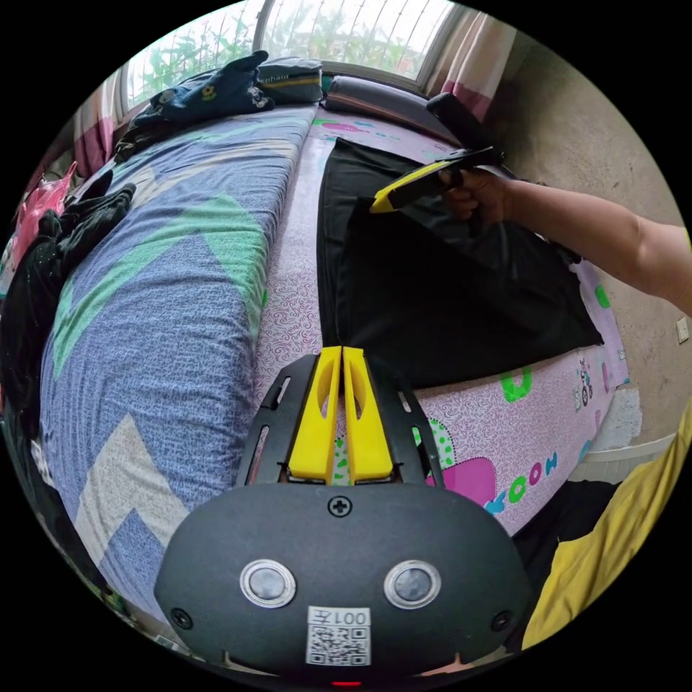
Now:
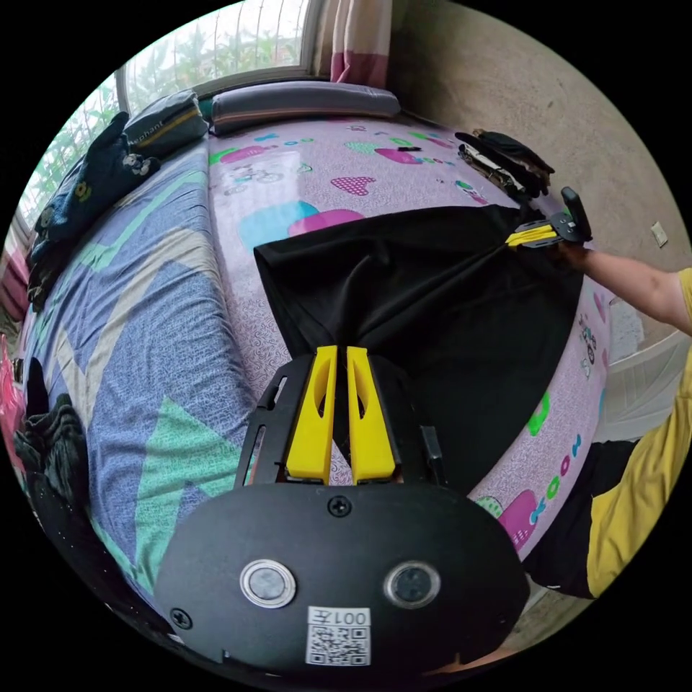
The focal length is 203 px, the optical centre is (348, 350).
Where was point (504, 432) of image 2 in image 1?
[476, 367]
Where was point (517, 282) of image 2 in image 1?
[525, 284]
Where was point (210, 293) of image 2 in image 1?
[287, 167]
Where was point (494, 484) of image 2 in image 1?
[454, 416]
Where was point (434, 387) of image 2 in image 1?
[417, 284]
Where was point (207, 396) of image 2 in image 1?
[254, 196]
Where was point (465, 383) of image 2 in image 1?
[446, 299]
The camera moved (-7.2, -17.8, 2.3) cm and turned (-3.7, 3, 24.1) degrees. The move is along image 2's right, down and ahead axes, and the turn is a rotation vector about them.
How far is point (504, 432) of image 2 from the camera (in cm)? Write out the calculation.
In image 1: (476, 367)
Lens distortion: too large to triangulate
Depth ≈ 22.4 cm
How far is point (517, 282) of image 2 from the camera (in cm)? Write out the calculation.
In image 1: (525, 284)
Lens distortion: too large to triangulate
Depth ≈ 32.5 cm
